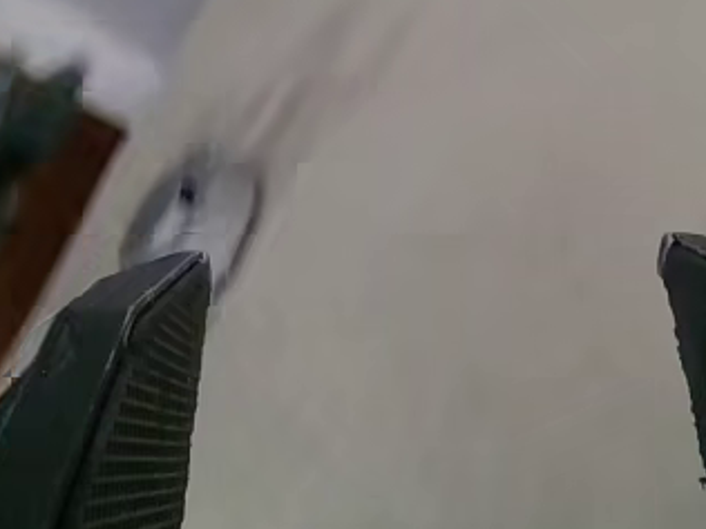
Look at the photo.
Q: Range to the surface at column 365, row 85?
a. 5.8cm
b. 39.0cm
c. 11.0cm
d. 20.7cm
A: b
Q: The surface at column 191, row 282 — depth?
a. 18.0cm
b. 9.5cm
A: b
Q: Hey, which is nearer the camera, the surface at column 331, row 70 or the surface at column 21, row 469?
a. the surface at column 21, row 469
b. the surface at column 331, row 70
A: a
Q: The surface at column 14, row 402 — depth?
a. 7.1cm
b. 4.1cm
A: a
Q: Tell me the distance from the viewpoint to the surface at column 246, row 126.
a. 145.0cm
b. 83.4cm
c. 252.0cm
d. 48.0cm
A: d
